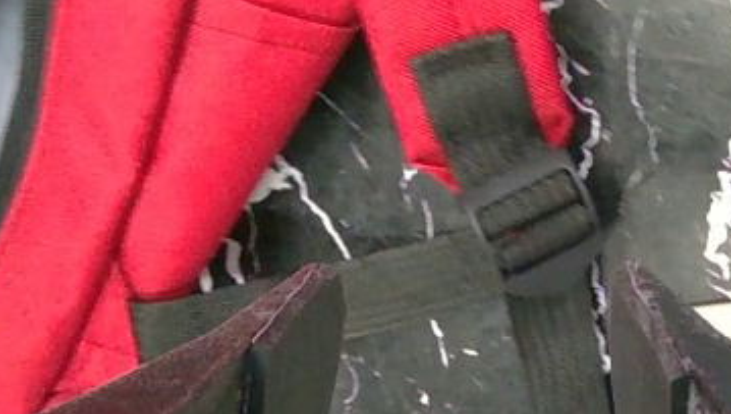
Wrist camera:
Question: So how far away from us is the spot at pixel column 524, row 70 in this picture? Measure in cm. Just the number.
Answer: 20.3

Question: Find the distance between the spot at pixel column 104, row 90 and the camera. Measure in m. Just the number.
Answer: 0.226

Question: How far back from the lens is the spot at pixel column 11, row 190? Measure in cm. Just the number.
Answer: 24.8

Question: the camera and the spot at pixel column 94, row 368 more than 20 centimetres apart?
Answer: yes

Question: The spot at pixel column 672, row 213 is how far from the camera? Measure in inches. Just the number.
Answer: 9.3

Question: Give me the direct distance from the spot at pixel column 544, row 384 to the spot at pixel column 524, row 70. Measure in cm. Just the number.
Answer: 10.9

